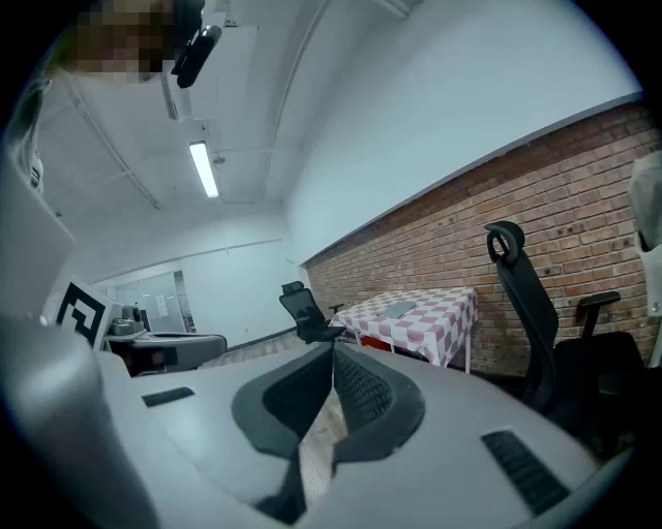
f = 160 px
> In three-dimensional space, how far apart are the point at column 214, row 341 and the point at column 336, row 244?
2.06 metres
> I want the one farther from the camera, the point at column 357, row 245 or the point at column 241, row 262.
the point at column 241, row 262
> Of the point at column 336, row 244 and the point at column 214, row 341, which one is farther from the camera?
the point at column 336, row 244
